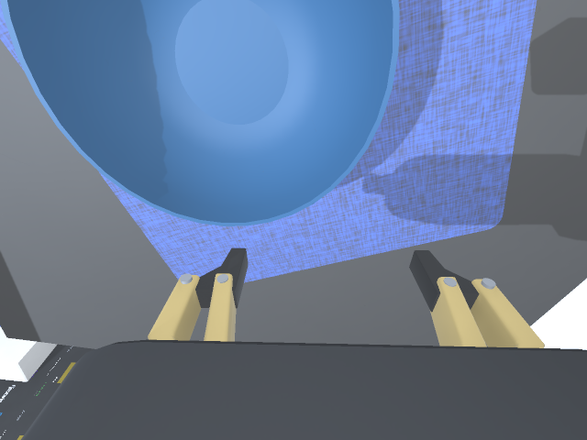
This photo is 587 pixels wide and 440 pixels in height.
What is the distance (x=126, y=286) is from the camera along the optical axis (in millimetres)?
315

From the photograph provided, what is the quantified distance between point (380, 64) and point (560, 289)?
367mm

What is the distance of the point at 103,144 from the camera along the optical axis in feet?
0.559

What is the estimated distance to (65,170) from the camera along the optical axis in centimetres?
23.6

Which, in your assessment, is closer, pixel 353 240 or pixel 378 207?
pixel 378 207

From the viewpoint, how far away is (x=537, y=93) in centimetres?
20.3

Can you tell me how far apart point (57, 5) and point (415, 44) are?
21.4 centimetres

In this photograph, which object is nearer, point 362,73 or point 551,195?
point 362,73

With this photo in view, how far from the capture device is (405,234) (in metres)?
0.274

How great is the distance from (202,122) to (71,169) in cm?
13.2

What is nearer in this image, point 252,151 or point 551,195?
point 252,151

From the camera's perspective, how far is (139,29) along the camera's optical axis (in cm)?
17.0

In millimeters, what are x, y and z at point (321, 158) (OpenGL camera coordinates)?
(20, 44, -188)

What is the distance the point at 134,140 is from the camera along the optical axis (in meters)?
0.185

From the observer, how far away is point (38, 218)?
0.862 feet

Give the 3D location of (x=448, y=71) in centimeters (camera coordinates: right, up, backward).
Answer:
(11.4, 10.9, -19.4)

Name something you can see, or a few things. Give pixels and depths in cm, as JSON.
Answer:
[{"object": "bowl", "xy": [213, 95], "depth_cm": 19.9}]

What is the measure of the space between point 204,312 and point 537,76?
15.64 inches
